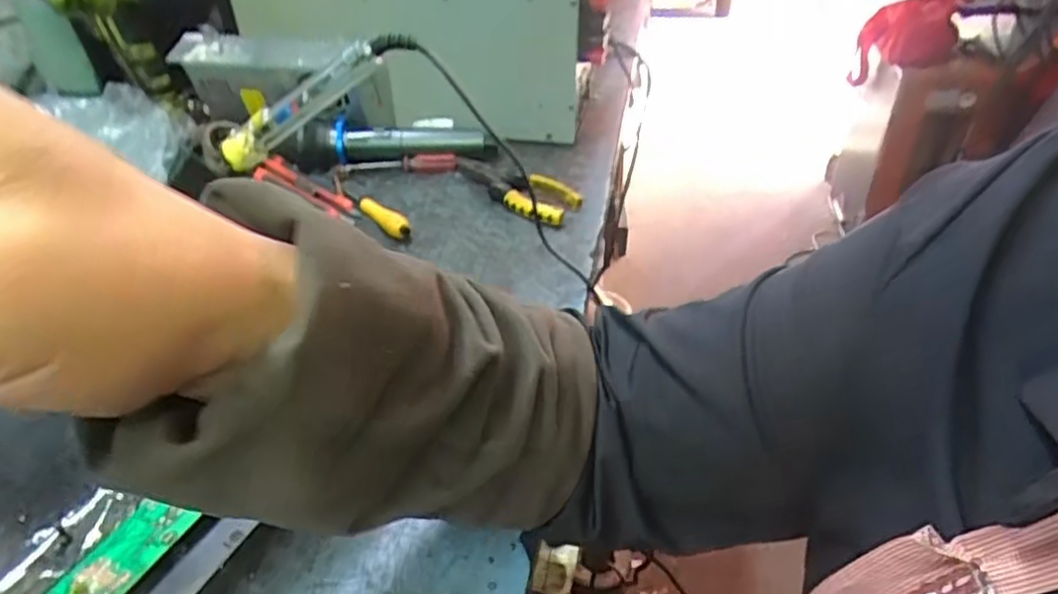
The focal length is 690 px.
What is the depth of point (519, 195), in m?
0.680
